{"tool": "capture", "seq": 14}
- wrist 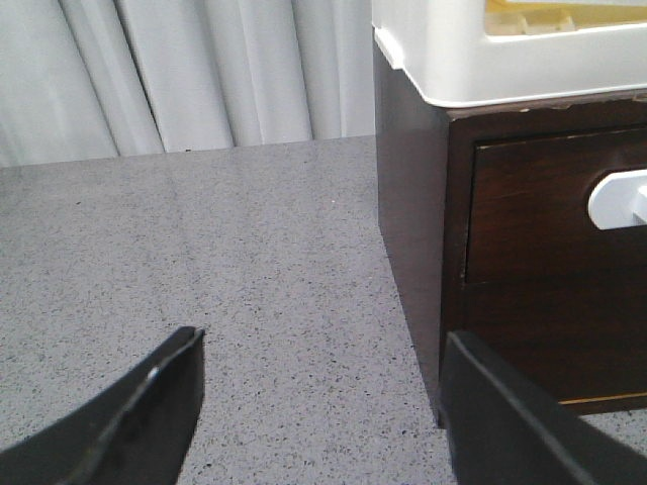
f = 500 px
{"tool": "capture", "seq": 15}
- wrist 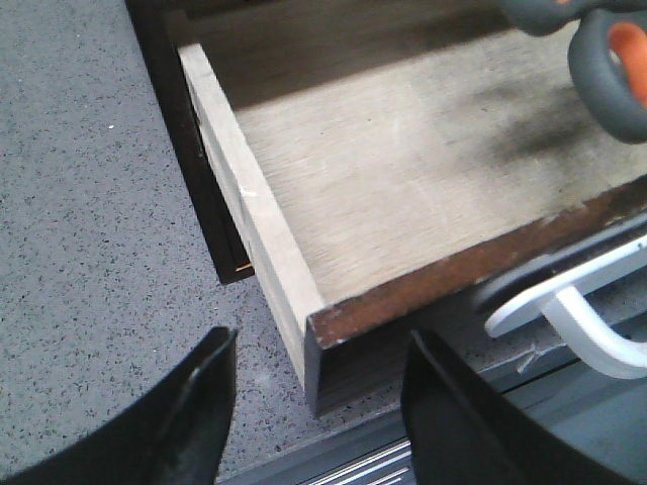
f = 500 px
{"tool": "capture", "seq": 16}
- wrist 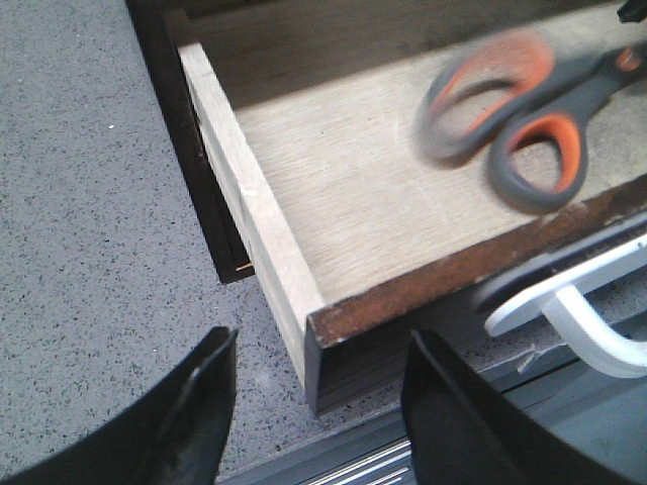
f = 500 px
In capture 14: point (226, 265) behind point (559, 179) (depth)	269 millimeters
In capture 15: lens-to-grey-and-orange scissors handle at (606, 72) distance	166 millimeters
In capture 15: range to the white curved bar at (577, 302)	151 millimeters
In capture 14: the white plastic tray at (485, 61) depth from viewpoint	211 millimeters
